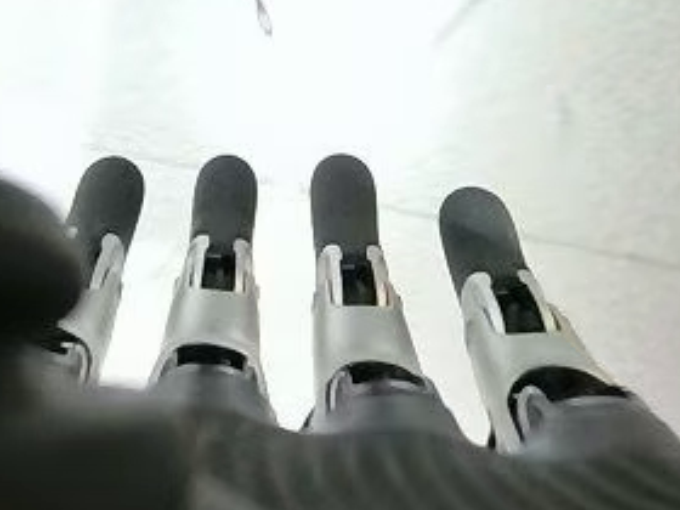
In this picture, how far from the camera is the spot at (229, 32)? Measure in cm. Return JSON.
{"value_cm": 52.1}
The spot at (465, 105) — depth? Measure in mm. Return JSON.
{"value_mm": 557}
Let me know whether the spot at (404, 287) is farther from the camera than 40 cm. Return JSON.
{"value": true}
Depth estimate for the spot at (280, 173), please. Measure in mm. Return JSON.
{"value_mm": 568}
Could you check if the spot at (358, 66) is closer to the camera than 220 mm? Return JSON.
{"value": false}
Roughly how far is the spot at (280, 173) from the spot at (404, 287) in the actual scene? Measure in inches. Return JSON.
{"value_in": 5.5}
